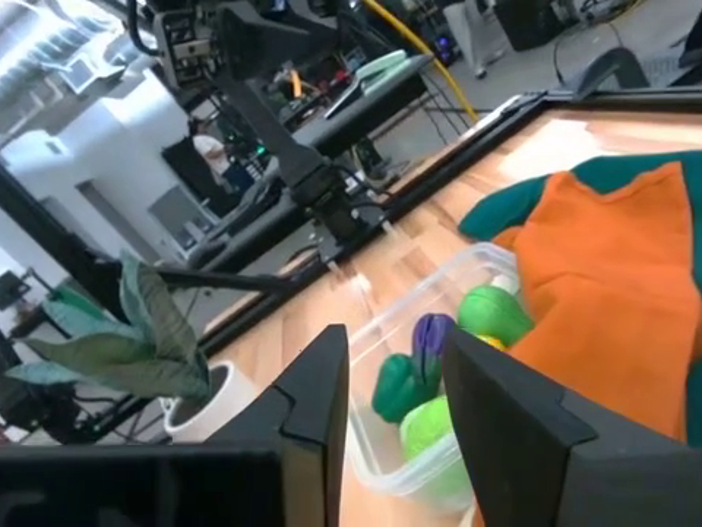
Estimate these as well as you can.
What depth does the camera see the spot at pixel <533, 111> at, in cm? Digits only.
75.8
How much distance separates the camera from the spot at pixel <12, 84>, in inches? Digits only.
154.4
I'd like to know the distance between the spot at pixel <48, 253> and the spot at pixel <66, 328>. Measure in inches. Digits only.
13.2
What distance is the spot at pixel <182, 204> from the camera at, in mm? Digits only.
4674
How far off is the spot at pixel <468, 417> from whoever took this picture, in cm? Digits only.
8.9
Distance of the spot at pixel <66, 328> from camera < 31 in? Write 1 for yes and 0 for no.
1
